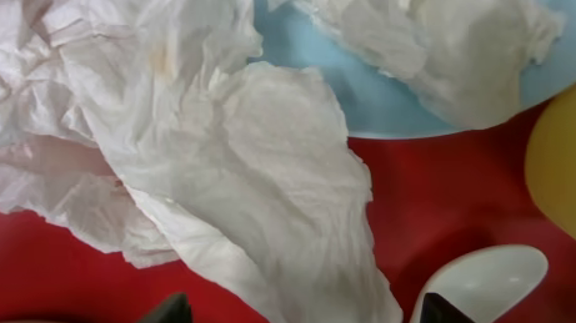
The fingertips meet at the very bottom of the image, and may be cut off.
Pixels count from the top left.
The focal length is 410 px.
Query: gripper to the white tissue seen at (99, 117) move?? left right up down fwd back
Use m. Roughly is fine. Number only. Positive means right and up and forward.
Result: (-0.04, 0.05, 0.01)
